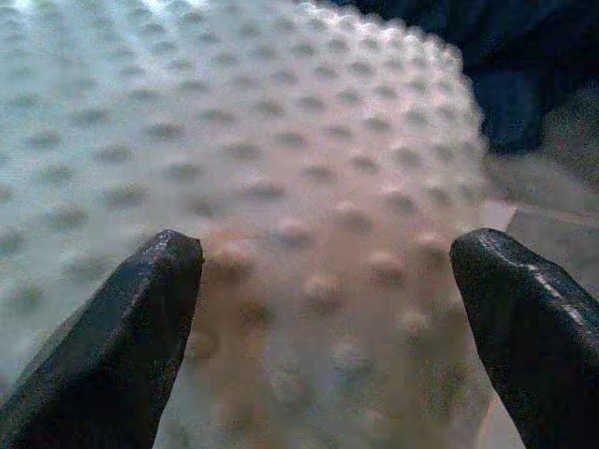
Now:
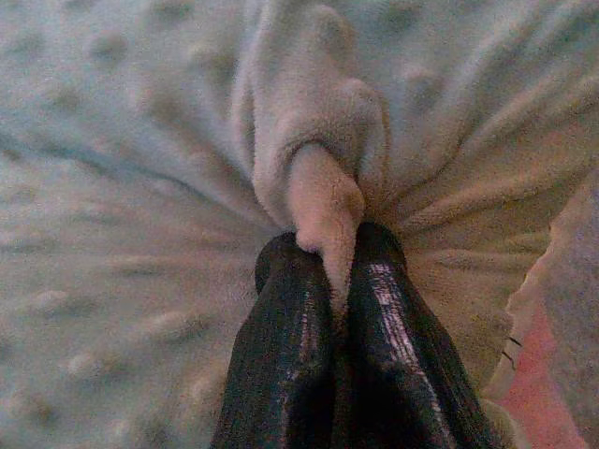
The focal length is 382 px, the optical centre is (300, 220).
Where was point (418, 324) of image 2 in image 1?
on the gripper
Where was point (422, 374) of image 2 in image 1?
on the gripper
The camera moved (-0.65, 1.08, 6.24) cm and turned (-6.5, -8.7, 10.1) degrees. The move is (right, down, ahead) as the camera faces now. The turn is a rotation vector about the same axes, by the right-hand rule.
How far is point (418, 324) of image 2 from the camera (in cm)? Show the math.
Same point in image 1: it moves with the camera, so can't triangulate
Depth by eye ≈ 6.1 cm
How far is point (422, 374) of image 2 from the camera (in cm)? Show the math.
Same point in image 1: it moves with the camera, so can't triangulate
Depth by eye ≈ 5.6 cm
